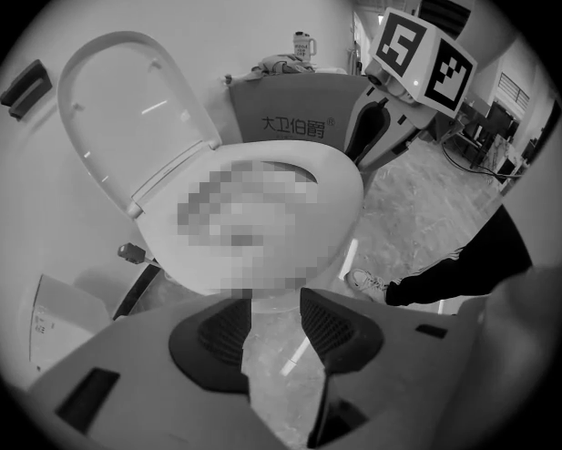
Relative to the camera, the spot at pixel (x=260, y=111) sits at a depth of 57.4 cm.
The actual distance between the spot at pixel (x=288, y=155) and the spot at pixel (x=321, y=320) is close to 21.3 cm.
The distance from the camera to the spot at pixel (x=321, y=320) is 6.9 cm.
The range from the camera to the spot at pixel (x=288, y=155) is 20.2 cm.
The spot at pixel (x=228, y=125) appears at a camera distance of 67.5 cm.
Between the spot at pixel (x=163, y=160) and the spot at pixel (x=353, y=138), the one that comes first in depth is the spot at pixel (x=353, y=138).
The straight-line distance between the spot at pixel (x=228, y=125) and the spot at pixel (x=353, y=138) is 81.0 cm.
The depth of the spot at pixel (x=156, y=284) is 63.0 cm.
